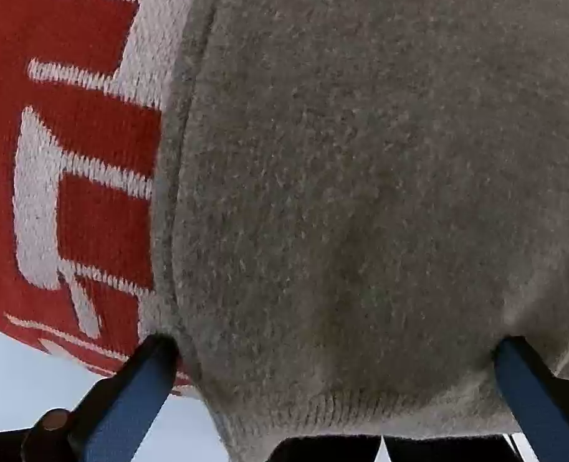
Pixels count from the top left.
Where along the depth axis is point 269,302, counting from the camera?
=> 3.7 inches.
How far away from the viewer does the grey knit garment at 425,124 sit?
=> 3.1 inches.
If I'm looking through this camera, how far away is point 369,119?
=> 3.1 inches.
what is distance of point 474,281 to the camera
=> 3.6 inches.
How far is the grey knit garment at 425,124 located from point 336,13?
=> 1.3 inches.
